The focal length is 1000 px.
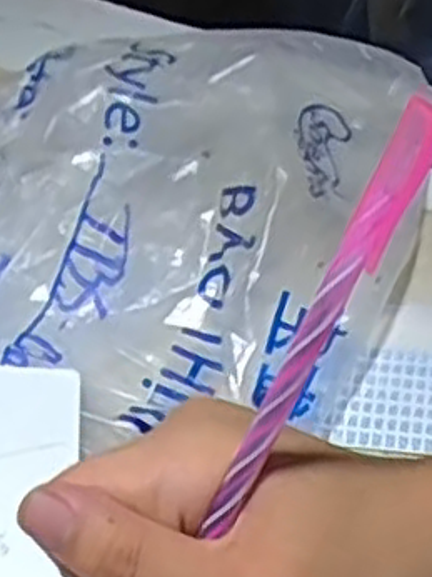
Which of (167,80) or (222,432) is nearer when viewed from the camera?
(222,432)

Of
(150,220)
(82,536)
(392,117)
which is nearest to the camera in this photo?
(82,536)

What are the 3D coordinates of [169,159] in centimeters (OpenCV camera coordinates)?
(-1.9, -5.4, 42.8)

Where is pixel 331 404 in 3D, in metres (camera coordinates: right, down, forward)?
(0.044, 0.044, 0.378)

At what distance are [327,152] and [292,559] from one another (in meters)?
0.229

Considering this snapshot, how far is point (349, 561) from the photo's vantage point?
0.257 metres

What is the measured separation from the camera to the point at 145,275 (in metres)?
0.407

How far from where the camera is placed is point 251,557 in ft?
0.824

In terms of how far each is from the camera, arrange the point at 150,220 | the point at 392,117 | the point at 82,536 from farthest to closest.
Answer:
the point at 392,117, the point at 150,220, the point at 82,536

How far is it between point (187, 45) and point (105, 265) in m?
0.119

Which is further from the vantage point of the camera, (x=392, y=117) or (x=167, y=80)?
(x=392, y=117)

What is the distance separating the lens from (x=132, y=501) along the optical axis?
257 mm

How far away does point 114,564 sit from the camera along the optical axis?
0.807ft

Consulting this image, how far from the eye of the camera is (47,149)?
42.9 centimetres

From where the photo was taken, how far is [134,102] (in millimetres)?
421

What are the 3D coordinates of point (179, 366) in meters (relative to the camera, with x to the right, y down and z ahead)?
(-0.014, 0.030, 0.386)

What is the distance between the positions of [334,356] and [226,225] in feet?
0.223

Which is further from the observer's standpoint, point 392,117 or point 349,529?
point 392,117

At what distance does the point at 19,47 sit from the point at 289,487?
0.401 metres

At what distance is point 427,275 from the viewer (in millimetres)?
431

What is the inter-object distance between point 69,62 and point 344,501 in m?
0.262

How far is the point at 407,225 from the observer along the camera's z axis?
1.450 feet

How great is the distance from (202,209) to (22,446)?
4.87 inches
